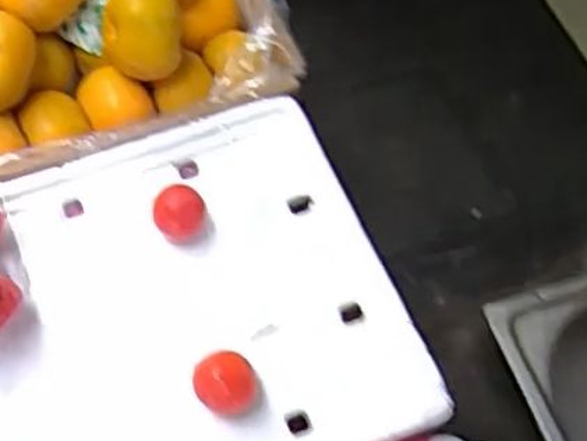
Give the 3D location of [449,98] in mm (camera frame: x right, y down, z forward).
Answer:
(220, -176, 1238)

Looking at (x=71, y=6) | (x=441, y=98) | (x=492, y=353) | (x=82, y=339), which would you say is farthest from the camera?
(x=441, y=98)

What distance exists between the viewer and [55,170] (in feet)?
2.201

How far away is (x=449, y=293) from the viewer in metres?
1.132

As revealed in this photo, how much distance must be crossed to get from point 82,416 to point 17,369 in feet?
0.209

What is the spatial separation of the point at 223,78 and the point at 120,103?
0.095 m

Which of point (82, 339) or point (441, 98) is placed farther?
point (441, 98)

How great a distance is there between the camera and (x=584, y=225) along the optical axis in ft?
3.743

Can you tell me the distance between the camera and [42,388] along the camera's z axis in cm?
61.3

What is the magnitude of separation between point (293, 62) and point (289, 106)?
0.051 meters

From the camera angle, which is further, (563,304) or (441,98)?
(441,98)

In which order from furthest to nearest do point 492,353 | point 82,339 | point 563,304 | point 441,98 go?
point 441,98, point 492,353, point 563,304, point 82,339

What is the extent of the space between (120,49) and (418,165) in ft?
1.989

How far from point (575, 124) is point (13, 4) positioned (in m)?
0.808

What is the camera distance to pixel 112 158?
0.687 meters

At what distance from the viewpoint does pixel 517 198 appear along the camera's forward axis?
1175 millimetres

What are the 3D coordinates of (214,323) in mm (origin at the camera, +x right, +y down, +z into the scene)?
(-63, 80, 649)

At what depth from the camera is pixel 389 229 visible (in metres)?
1.172

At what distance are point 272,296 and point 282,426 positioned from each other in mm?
101

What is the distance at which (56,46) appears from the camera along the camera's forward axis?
2.427 feet

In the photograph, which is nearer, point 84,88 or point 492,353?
point 84,88

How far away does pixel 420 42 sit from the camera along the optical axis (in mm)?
1254

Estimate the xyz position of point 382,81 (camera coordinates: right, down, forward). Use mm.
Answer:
(126, -203, 1242)
